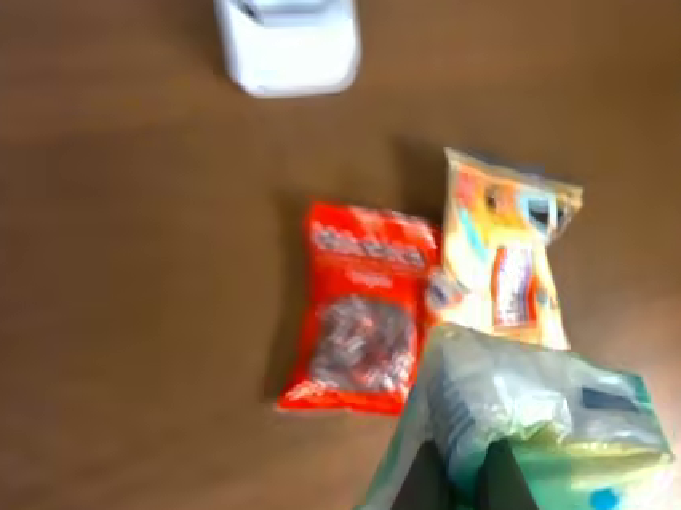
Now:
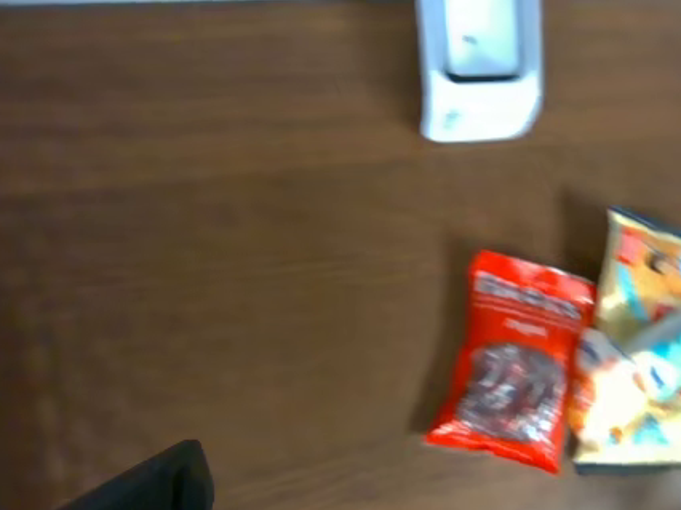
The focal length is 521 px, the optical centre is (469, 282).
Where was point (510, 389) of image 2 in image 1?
[362, 343]
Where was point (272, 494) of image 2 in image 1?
[108, 495]
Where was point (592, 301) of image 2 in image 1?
[436, 246]
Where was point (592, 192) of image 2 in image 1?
[425, 136]
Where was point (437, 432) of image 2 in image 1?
[290, 396]
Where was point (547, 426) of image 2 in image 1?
[403, 373]
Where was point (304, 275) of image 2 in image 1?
[113, 250]
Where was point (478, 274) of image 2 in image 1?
[316, 232]
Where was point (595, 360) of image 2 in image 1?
[442, 300]
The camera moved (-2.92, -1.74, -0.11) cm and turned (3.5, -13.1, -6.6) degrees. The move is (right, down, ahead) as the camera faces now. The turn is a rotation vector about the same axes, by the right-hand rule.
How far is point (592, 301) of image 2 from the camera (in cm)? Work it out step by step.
In image 1: (436, 246)
Lens distortion: small
Without the rotation = (436, 246) rotated by (-3.5, 13.1, 6.6) degrees = (558, 281)
Shift in x = 558 - 592 = -34 px
Pixels from centre = 558 - 469 = 89 px
Depth = (focal length * move right - pixels from centre * move ahead) / shift = (521 * (-2.92) - 89 * (-0.11)) / (-34) = (-1521.32 - (-9.79)) / (-34) = -1511.53 / (-34) = 44.5 cm
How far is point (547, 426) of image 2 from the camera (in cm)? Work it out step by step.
In image 1: (403, 373)
Lens distortion: small
Without the rotation = (403, 373) rotated by (-3.5, 13.1, 6.6) degrees = (510, 404)
Shift in x = 510 - 547 = -37 px
Pixels from centre = 510 - 469 = 41 px
Depth = (focal length * move right - pixels from centre * move ahead) / shift = (521 * (-2.92) - 41 * (-0.11)) / (-37) = (-1521.32 - (-4.51)) / (-37) = -1516.81 / (-37) = 41.0 cm
